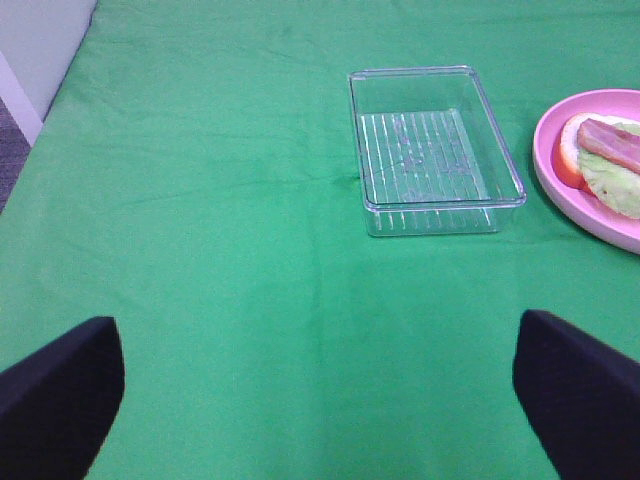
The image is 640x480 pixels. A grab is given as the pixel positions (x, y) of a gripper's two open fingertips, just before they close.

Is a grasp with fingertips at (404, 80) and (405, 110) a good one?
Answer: Yes

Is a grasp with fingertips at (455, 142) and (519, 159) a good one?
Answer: Yes

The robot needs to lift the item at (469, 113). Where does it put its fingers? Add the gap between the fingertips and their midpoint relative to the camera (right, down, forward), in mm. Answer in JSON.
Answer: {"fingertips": [[450, 122], [514, 148]], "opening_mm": 68, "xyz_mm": [165, -84, 498]}

